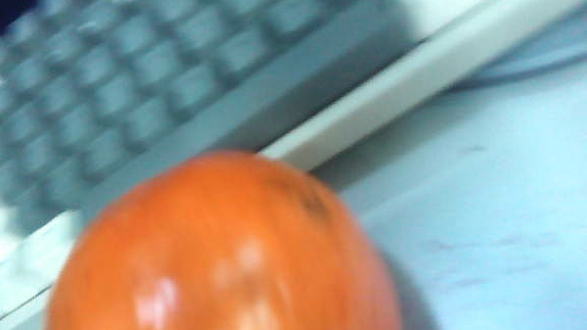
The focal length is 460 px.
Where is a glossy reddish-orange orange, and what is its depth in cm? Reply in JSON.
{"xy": [224, 303], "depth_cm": 7.7}
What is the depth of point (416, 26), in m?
0.12
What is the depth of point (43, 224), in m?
0.16
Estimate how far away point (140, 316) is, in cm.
7.9
